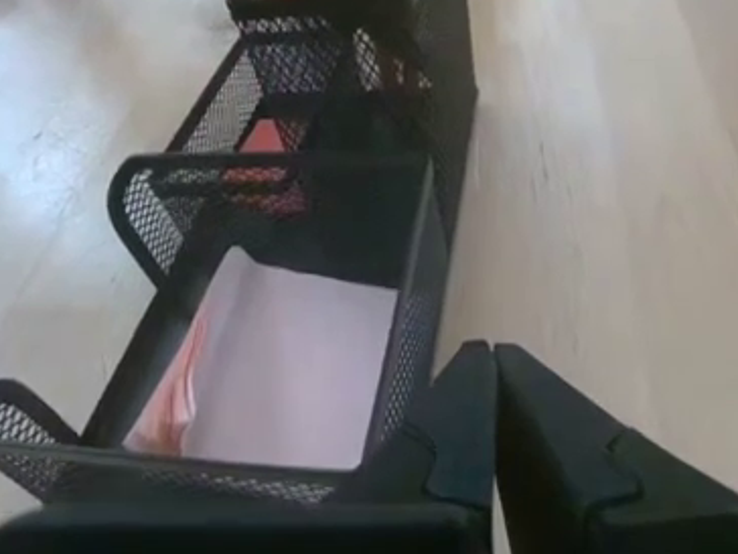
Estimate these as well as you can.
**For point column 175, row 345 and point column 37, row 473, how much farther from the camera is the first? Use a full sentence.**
In this image, point column 175, row 345 is behind point column 37, row 473 by roughly 62 millimetres.

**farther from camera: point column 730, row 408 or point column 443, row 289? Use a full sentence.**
Measured from the camera, the farther of point column 730, row 408 and point column 443, row 289 is point column 443, row 289.

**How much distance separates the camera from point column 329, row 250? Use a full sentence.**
In this image, the depth of point column 329, row 250 is roughly 237 millimetres.

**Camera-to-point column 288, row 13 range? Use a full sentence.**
The z-distance from the camera to point column 288, row 13 is 180 millimetres.

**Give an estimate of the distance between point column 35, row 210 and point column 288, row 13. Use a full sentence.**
The estimated distance from point column 288, row 13 to point column 35, row 210 is 184 millimetres.

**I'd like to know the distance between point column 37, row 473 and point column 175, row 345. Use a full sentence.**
The distance of point column 37, row 473 from point column 175, row 345 is about 69 millimetres.

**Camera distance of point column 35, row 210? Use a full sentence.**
The z-distance from the camera to point column 35, row 210 is 308 millimetres.

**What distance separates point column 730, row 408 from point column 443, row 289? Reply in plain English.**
Straight-line distance, point column 730, row 408 to point column 443, row 289: 96 millimetres.

